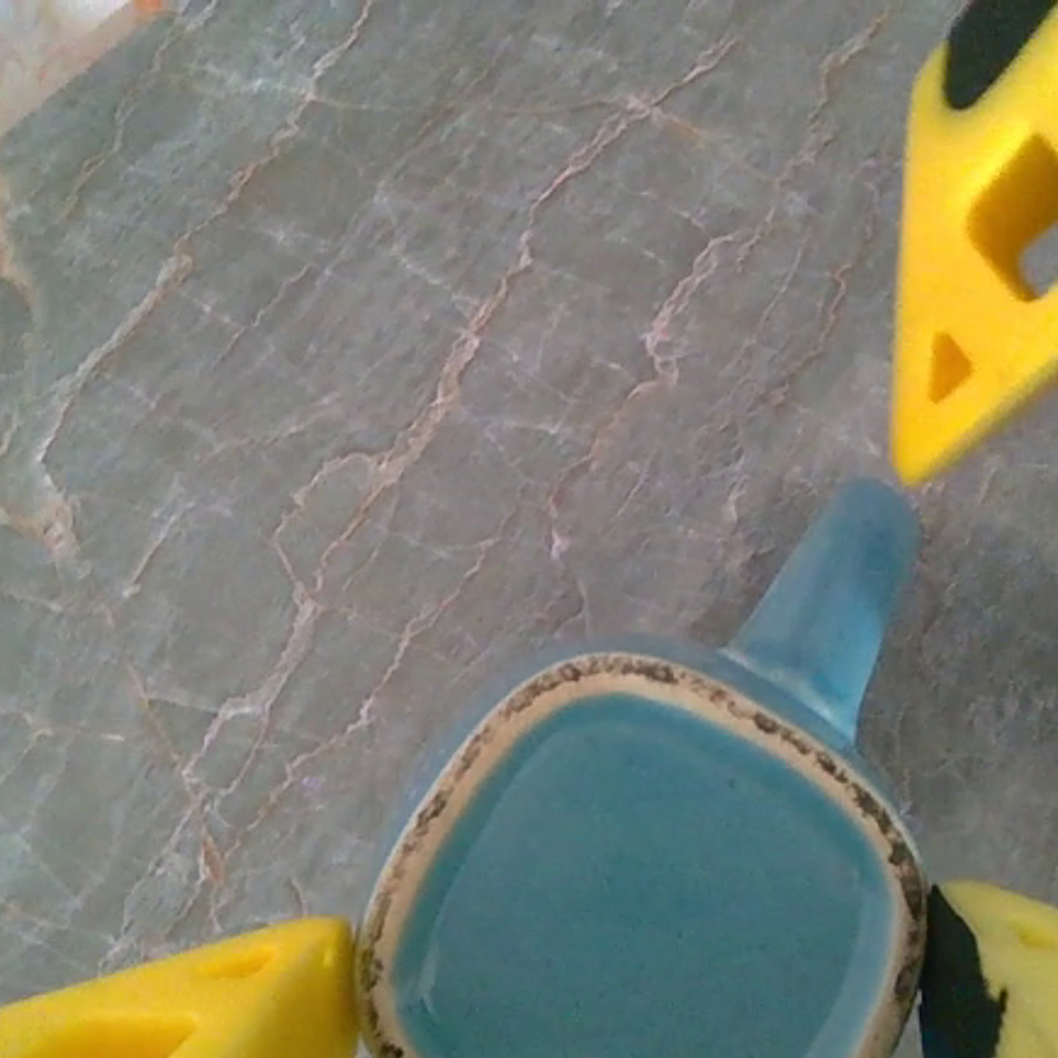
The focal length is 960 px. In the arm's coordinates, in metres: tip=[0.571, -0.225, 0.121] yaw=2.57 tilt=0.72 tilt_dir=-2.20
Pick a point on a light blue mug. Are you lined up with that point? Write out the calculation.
Light blue mug: pixel (643, 930)
Where the gripper would land if it went straight down: (630, 940)
Error right in the image: about 0.002 m
Error up in the image: about 0.001 m
Image right, in the arm's axes = (cos(yaw), sin(yaw)) = (cos(2.57), sin(2.57)) = (-0.841, 0.541)
Image up, in the arm's axes = (-sin(yaw), cos(yaw)) = (-0.541, -0.841)
Move = error right * image right + error up * image up = 0.002 * (-0.841, 0.541) + 0.001 * (-0.541, -0.841) = (-0.002, 0.000) m
New position = tip + move = (0.571, -0.225) + (-0.002, 0.000) = (0.569, -0.225) m
Distance to move = sqrt((-0.002)^2 + 0.000^2) = 0.002 m
Lined up (within 0.02 m)? 0.002 < 0.02, so yes
